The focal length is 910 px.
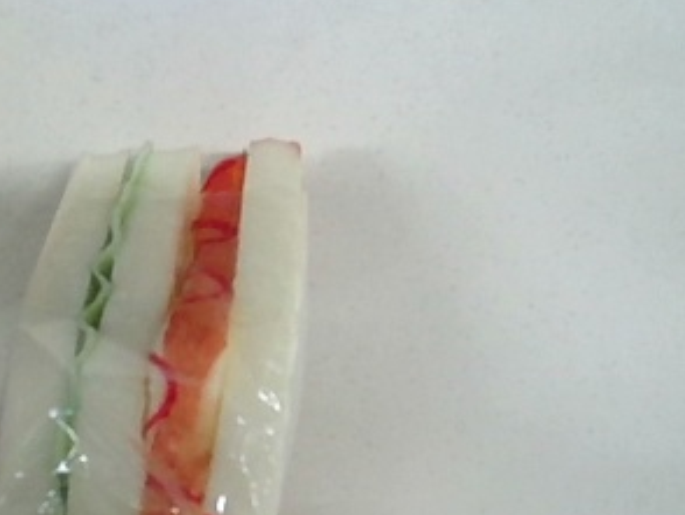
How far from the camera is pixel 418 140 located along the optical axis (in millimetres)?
211

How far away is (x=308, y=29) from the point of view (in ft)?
0.671

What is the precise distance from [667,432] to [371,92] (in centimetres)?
11.1

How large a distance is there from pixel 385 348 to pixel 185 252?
0.083m

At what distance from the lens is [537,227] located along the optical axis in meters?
0.218

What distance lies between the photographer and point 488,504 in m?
0.230

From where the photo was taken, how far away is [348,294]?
0.710 ft

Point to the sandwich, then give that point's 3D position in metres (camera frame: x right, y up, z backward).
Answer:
[157, 483], at (-0.024, -0.030, -0.116)

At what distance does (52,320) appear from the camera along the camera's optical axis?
13.2 centimetres

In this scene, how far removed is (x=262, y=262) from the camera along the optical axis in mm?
150

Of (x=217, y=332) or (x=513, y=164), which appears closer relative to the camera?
(x=217, y=332)

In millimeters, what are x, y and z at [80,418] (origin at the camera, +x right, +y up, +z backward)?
(-35, -22, -118)

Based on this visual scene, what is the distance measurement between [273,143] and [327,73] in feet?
0.075

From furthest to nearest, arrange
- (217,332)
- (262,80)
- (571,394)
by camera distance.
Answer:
(571,394), (262,80), (217,332)

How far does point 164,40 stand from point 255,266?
76mm

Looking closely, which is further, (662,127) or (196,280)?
(662,127)

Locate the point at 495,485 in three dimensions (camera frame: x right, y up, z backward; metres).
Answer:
(0.038, -0.058, -0.230)

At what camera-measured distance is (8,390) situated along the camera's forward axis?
12.4 centimetres

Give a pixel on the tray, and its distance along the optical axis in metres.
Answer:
(597, 248), 0.220 metres
